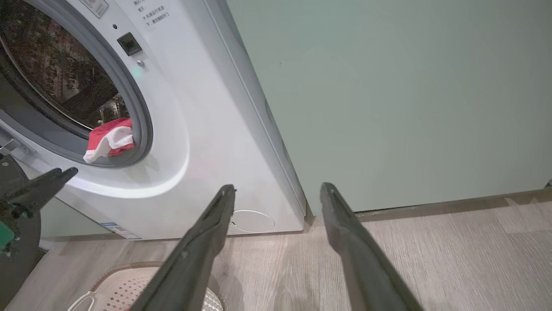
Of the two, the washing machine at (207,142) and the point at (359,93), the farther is the washing machine at (207,142).
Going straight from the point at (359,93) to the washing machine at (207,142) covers 9.0 in.
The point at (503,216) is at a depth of 16.4 in.
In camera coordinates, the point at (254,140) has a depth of 12.5 in.
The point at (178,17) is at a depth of 8.2 in.
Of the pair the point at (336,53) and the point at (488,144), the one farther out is the point at (488,144).
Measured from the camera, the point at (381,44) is 8.5 in away.
